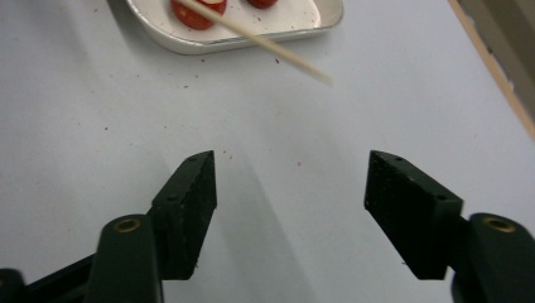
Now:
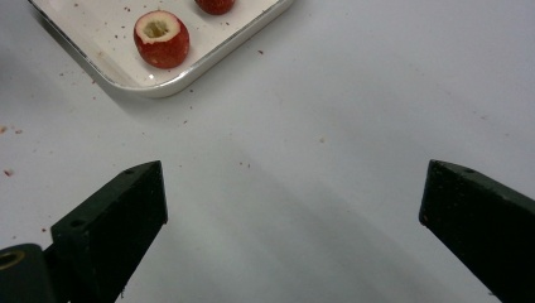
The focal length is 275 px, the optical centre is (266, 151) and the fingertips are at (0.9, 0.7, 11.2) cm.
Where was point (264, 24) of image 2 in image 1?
[290, 40]
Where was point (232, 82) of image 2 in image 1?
[242, 74]
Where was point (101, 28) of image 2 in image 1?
out of view
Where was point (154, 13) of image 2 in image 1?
out of view
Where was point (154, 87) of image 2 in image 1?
[170, 37]
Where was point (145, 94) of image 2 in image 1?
[158, 37]
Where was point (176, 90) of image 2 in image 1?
[188, 51]
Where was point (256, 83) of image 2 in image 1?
[262, 87]
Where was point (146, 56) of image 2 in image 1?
[178, 3]
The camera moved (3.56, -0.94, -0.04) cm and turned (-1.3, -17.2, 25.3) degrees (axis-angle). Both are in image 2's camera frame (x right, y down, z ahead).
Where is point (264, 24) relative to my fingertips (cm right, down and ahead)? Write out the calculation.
In image 1: (290, 40)
Lens distortion: small
Corrected for the turn = (290, 40) rotated by (1.3, 17.2, -25.3) degrees = (320, 9)
Disparity in x = 320 - 264 = 56 px
Pixels from centre = 320 - 266 = 54 px
Depth = (focal length * move right - pixels from centre * move ahead) / disparity = (275 * 3.56 - 54 * (-0.04)) / 56 = (979 - (-2.16)) / 56 = 981.16 / 56 = 17.5 cm
Right of the camera = (x - centre x) * depth / focal length = (264 - 266) * 17.5 / 275 = -0.1 cm
Down from the camera = (y - centre y) * depth / focal length = (24 - 151) * 17.5 / 275 = -8.1 cm
Offset = (right, down, depth) - fingertips = (-0.1, -8.1, 17.5) - (0.9, 0.7, 11.2) = (-1.0, -8.8, 6.3) cm
Between the fingers? no
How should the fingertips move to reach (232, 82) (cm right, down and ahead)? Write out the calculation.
In image 1: (242, 74)
Lens distortion: small
Corrected for the turn = (242, 74) rotated by (1.3, 17.2, -25.3) degrees = (290, 67)
Disparity in x = 290 - 232 = 58 px
Pixels from centre = 290 - 266 = 24 px
Depth = (focal length * move right - pixels from centre * move ahead) / disparity = (275 * 3.56 - 24 * (-0.04)) / 58 = (979 - (-0.96)) / 58 = 979.96 / 58 = 16.9 cm
Right of the camera = (x - centre x) * depth / focal length = (232 - 266) * 16.9 / 275 = -2.1 cm
Down from the camera = (y - centre y) * depth / focal length = (82 - 151) * 16.9 / 275 = -4.2 cm
Offset = (right, down, depth) - fingertips = (-2.1, -4.2, 16.9) - (0.9, 0.7, 11.2) = (-3.0, -4.9, 5.7) cm
Between the fingers? no
